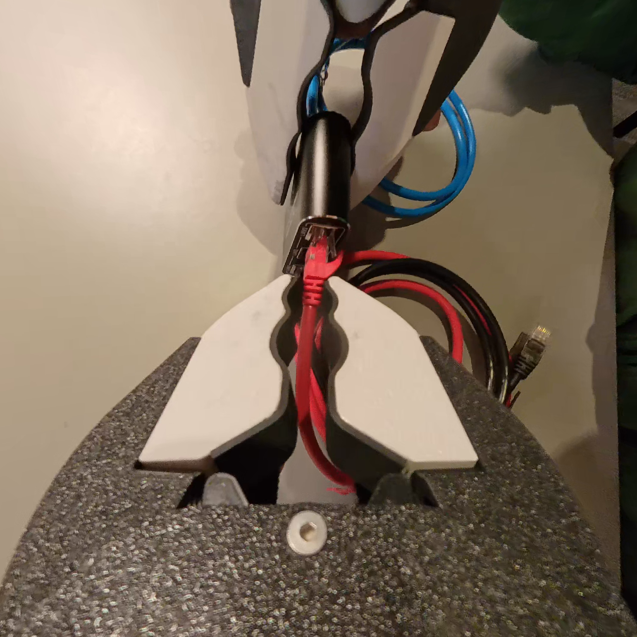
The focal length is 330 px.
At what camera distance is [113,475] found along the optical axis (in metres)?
0.06

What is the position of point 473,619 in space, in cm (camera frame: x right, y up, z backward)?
(1.9, -3.7, -4.4)

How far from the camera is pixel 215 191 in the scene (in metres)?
0.21

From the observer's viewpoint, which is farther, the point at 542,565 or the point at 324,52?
the point at 324,52

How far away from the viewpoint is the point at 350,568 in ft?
0.15

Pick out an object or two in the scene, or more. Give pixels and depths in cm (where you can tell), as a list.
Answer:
- black switch (325,167): 13.7 cm
- pale table (42,124): 19.7 cm
- red cord (311,283)

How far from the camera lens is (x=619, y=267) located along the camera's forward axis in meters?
0.26

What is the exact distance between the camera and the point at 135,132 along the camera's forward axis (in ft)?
0.68

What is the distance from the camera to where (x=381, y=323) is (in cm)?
10.0

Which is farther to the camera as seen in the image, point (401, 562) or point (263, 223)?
point (263, 223)

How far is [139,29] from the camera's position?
8.79 inches

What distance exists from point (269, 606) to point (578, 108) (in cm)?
40.9

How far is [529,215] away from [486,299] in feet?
0.27

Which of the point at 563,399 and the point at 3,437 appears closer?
the point at 3,437

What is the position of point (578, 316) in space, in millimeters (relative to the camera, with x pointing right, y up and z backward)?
(188, 3, -247)

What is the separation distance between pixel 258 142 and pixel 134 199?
100 mm

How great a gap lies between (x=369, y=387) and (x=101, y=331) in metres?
0.17

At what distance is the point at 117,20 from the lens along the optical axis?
22.2cm
